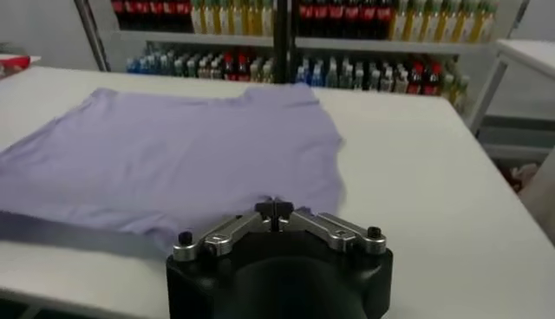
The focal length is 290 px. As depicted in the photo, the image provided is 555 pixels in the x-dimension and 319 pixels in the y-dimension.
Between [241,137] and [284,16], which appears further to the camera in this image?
[284,16]

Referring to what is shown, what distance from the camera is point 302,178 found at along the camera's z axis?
1.382 ft

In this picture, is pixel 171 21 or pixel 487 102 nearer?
pixel 487 102

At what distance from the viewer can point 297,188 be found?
40.3 cm

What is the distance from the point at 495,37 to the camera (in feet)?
4.091

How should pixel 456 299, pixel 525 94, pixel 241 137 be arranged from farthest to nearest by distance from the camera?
pixel 525 94 → pixel 241 137 → pixel 456 299

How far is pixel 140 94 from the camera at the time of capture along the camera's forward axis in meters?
0.659

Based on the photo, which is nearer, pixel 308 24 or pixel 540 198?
pixel 540 198

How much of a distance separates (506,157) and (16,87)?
1.946m

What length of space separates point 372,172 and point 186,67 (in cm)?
144.5

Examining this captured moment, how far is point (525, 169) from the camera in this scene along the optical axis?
135.8cm

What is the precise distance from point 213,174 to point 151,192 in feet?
0.291

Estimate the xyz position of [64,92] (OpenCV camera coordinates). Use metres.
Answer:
(-0.511, -0.167, 0.674)

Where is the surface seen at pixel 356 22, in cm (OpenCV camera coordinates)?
(35.7, -65.8, 133.7)

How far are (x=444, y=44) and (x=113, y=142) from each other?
4.600 ft

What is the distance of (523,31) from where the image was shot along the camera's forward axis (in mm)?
1712

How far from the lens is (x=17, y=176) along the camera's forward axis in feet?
1.374

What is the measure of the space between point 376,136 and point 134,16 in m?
1.510

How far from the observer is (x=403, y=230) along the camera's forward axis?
0.345 metres

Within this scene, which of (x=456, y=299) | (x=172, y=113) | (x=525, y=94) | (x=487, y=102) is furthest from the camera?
(x=525, y=94)

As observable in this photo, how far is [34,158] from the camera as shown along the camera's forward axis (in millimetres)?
456

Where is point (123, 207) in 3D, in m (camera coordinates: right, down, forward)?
(-0.205, 0.058, 0.372)

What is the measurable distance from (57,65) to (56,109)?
2.400m
